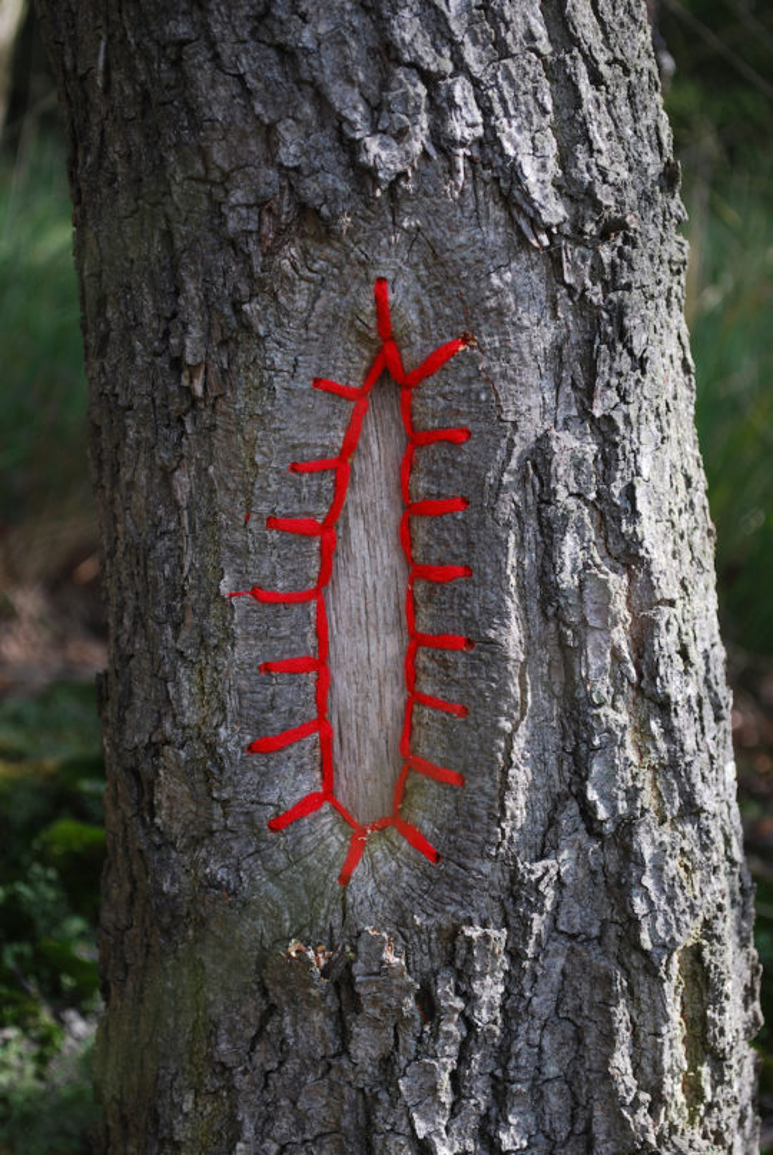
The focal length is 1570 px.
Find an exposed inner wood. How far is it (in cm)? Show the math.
Location: (368, 617)
Opposite edges: (364, 819), (385, 377)
Size in pixels = √((385 - 364)² + (819 - 377)²) = 442 px
True size ≈ 25.1 cm
Distance from the camera = focal length × true size / size in pixels = 1570 × 25.1 / 442 = 89.2 cm
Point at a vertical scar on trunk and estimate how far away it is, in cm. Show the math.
Location: (371, 604)
Opposite edges: (345, 883), (384, 282)
Size in pixels = √((384 - 345)² + (883 - 282)²) = 602 px
True size ≈ 33.9 cm
Distance from the camera = focal length × true size / size in pixels = 1570 × 33.9 / 602 = 88.4 cm
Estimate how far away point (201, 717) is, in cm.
86.7
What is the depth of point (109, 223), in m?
0.85
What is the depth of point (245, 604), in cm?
85.7
